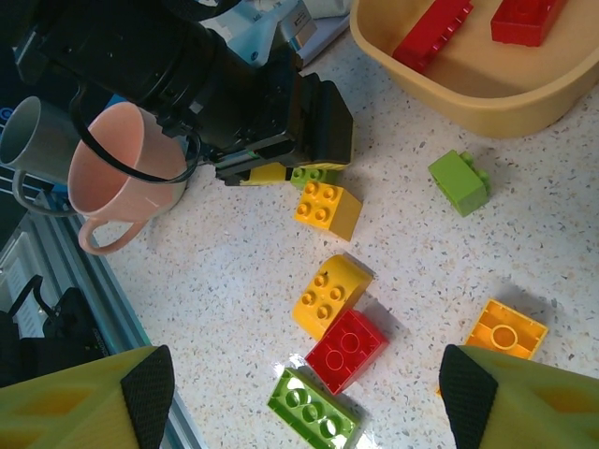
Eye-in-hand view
Say the depth of the orange-yellow bin near (449, 94). Measure in cm. 20.3cm
checking depth order, the orange brick near (505, 329) or the red brick near (346, 349) nearer the camera? The orange brick
What's the distance to the curved yellow brick near (329, 295) from the camera position? Measure in cm. 25.6cm
How far off is the green block near (459, 181) from whoever took this picture? Measure in cm. 22.3cm
Estimate how far from the lens the yellow two-by-two brick near (328, 209) is. Measure in cm. 25.6cm
Tell me the distance between the camera and the long green brick near (311, 410). Measure in cm. 25.6cm
